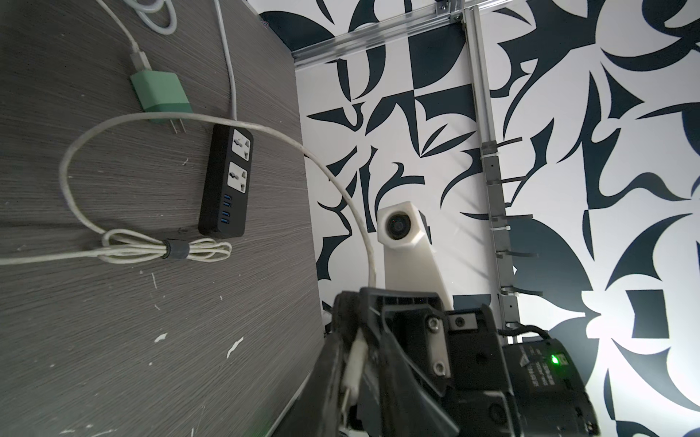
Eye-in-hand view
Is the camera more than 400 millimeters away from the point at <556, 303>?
yes
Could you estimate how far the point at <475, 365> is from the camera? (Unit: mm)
132 millimeters
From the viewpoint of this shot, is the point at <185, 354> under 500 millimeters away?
yes
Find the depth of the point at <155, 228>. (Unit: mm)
268 millimeters
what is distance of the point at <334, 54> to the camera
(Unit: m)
0.672 meters
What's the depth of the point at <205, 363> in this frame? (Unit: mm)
308 millimeters
